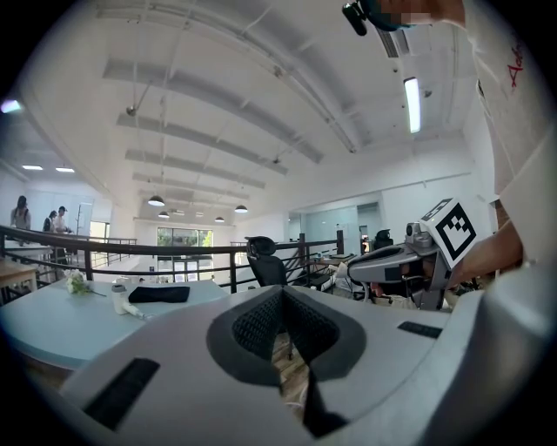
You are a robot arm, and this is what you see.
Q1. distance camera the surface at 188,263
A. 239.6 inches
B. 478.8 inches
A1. A

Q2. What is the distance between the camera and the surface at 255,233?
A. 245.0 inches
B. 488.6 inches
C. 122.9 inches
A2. A

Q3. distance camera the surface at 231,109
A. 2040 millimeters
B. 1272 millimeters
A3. A

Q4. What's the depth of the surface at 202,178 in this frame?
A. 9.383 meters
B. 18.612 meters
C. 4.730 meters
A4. C

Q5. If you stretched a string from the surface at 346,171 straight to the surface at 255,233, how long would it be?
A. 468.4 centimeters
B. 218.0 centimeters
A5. A

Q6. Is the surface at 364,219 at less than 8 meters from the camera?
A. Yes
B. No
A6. A

